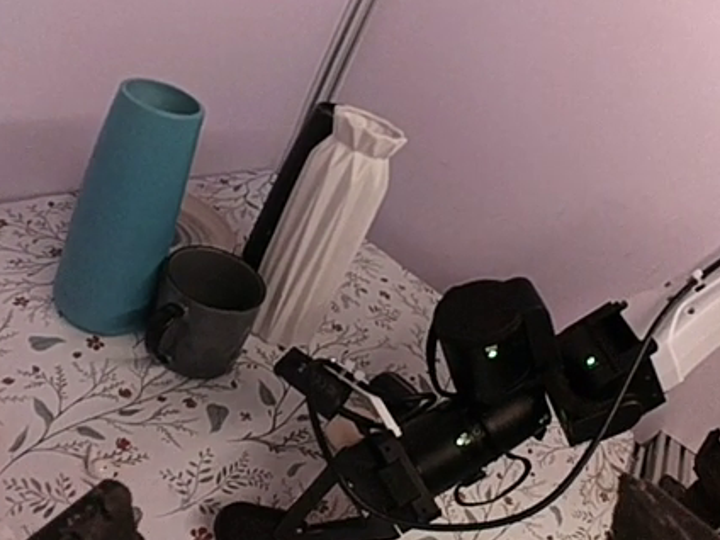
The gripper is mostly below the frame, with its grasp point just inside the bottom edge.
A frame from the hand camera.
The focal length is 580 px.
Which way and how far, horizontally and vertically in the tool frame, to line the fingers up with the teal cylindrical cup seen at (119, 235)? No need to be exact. Left by 8 inches, down by 4 inches
